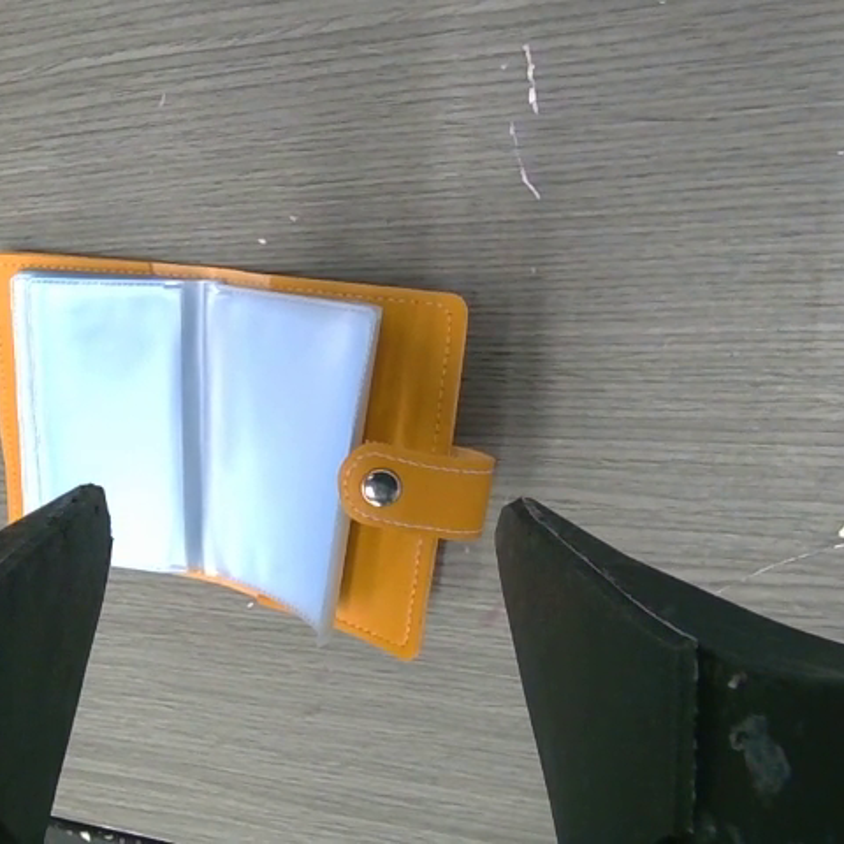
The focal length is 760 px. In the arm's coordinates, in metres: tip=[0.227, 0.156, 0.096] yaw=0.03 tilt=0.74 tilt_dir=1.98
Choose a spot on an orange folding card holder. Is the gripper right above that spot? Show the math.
Orange folding card holder: pixel (440, 509)
Where the gripper would land: (360, 459)
Error right in the picture: about 0.020 m
Error up in the picture: about -0.013 m
Picture right, in the arm's axes = (cos(yaw), sin(yaw)) = (cos(0.03), sin(0.03)) = (1.000, 0.030)
Picture up, in the arm's axes = (-sin(yaw), cos(yaw)) = (-0.030, 1.000)
Move = error right * picture right + error up * picture up = 0.020 * (1.000, 0.030) + (-0.013) * (-0.030, 1.000) = (0.020, -0.012) m
Target = tip + move = (0.227, 0.156) + (0.020, -0.012) = (0.247, 0.144) m
Distance to move = sqrt(0.020^2 + (-0.012)^2) = 0.023 m
Lined up (within 0.02 m)? 0.023 >= 0.02, so no
